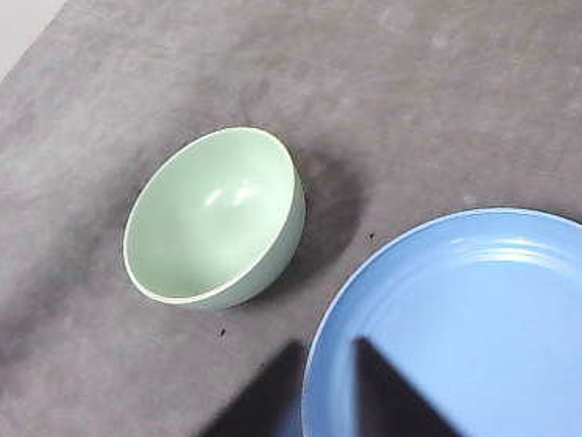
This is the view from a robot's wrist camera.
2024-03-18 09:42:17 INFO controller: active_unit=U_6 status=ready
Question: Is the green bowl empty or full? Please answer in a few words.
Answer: It is empty.

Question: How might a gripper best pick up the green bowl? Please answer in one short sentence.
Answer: Grasp it gently by the rim, with one finger inside and one outside.

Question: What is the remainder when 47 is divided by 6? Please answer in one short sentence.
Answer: The remainder is 5.

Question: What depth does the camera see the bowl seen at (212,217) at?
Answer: 0.538m

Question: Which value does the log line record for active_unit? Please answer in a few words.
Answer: U_6

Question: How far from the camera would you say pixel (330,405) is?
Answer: 0.402m

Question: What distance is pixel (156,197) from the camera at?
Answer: 0.530m

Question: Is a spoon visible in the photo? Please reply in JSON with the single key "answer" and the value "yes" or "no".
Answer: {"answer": "no"}

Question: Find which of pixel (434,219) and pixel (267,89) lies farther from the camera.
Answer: Pixel (267,89)

